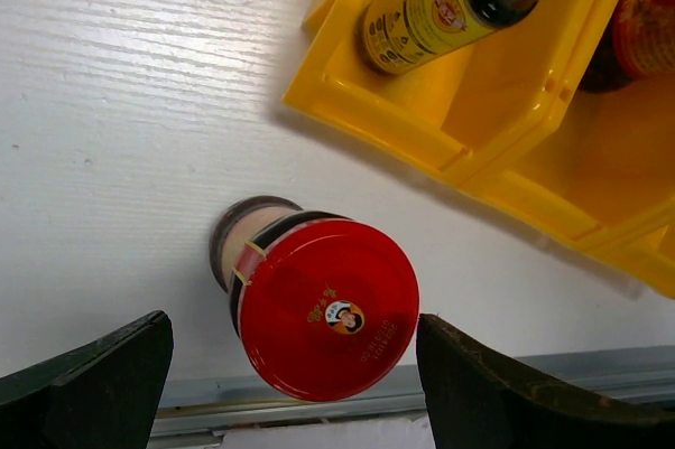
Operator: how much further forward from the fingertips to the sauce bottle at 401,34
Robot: 5.8in
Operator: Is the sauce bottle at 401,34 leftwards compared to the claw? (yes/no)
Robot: No
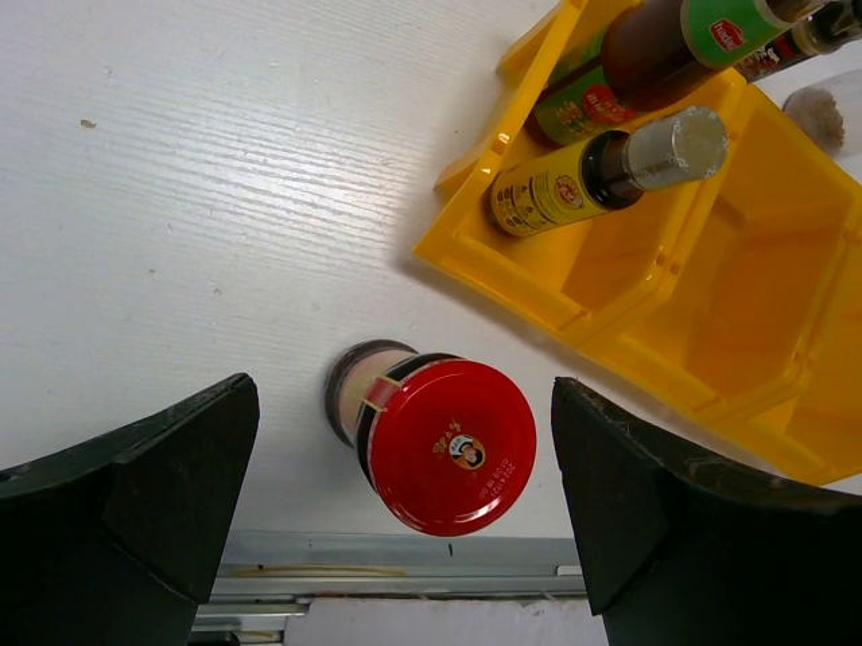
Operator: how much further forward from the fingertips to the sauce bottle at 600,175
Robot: 4.7in
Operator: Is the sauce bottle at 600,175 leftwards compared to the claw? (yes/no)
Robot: No
